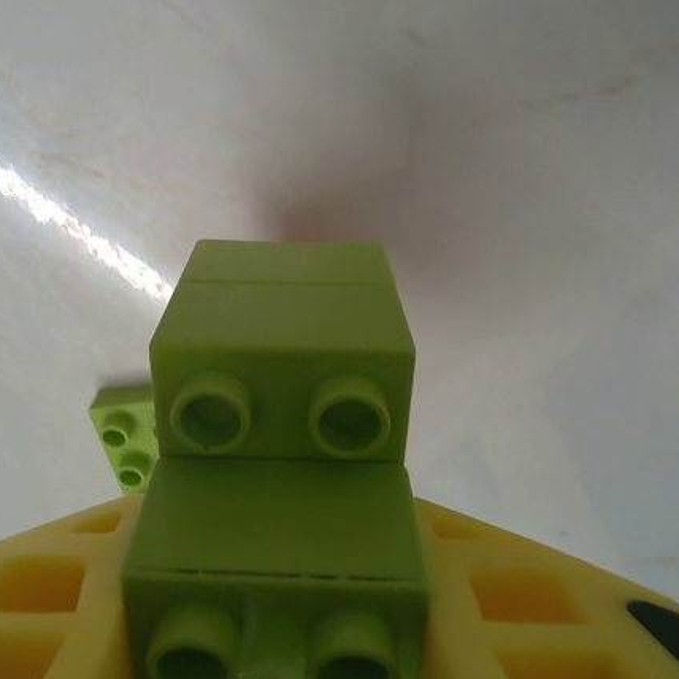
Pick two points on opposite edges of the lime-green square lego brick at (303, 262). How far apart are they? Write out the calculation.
Actual span ≈ 3.3 cm
Endpoints: (189, 260), (388, 265)
Span in pixels = √((388 - 189)² + (265 - 260)²) = 199 px
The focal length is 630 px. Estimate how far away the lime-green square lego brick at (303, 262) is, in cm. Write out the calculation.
Depth = focal length × actual span / span in pixels = 630 × 3.3 / 199 = 10.4 cm
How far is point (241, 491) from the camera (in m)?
0.077
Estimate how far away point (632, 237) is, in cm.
15.6
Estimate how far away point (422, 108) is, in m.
0.145
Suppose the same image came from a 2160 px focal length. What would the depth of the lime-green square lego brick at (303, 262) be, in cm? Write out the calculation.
Depth = focal length × actual span / span in pixels = 2160 × 3.3 / 199 = 35.8 cm
